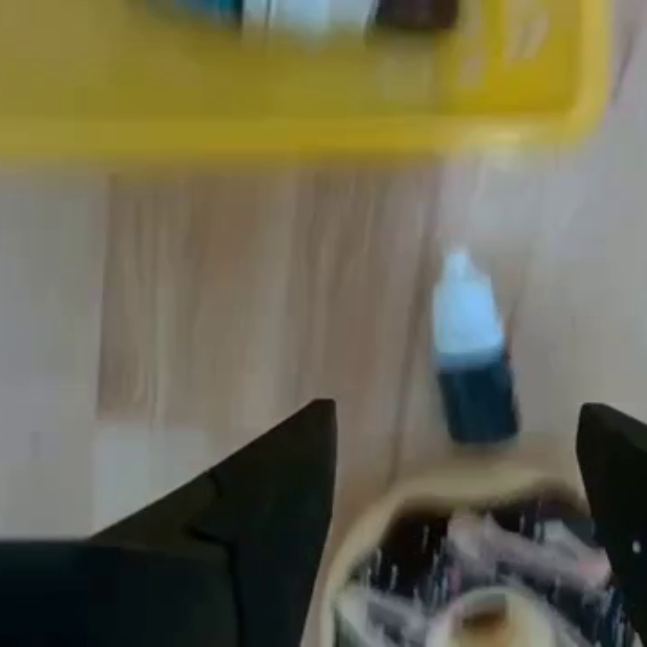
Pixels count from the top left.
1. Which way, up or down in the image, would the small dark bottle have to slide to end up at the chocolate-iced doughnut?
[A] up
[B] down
[B]
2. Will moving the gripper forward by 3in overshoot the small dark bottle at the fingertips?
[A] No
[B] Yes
[B]
